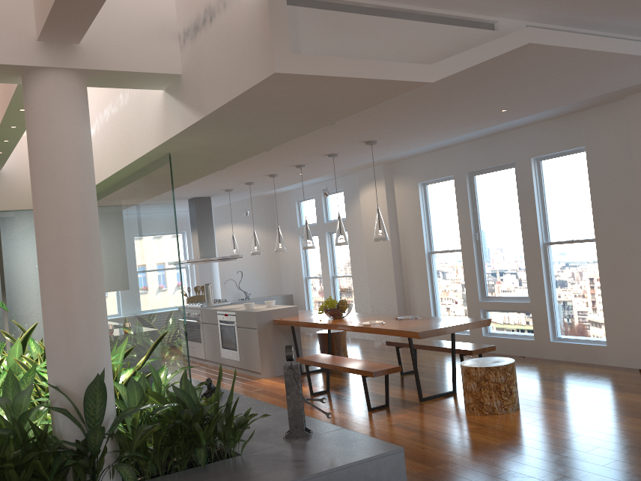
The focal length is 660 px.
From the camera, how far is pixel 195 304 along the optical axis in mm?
10267

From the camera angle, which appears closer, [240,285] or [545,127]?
[545,127]

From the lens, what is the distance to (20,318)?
287 inches

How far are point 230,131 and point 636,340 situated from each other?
4.89 metres

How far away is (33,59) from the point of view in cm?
340

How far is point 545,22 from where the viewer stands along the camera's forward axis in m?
3.92

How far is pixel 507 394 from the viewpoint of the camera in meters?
5.54

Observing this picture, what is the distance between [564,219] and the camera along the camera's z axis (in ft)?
24.5

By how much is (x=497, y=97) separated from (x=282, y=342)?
14.8 feet

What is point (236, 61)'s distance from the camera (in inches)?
124

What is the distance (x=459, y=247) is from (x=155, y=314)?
502 cm

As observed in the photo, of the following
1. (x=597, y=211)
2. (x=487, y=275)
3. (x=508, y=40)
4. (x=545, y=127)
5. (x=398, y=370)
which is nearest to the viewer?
(x=508, y=40)

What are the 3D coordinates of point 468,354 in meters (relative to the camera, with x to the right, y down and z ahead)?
(1.46, 1.12, 6.55)

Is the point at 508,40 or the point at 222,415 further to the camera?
the point at 222,415

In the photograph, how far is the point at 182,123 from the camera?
386 centimetres

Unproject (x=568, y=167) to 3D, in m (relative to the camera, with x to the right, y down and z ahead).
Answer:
(2.77, -0.81, 7.37)

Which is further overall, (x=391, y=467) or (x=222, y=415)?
(x=222, y=415)

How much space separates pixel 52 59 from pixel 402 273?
280 inches

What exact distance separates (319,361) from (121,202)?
2522 mm

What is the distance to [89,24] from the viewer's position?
3.25 m

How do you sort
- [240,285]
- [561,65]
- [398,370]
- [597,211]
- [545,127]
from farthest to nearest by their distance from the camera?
[240,285] > [545,127] > [597,211] > [398,370] > [561,65]

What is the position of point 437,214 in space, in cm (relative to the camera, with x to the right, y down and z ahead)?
(165, -36, 931)

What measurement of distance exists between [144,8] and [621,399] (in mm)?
4794
